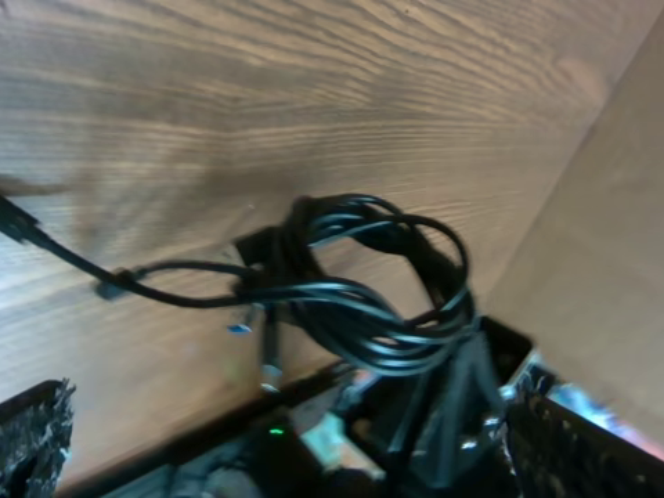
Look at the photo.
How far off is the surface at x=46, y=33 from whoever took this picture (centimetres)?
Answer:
15.8 cm
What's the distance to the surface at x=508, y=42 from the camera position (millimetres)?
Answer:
395 mm
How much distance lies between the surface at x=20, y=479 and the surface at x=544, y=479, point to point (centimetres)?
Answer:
9.7 cm
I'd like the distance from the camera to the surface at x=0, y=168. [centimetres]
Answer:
17.1 cm
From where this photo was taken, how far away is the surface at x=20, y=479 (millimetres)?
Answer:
77 mm
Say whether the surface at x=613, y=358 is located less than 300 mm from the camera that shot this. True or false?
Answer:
false
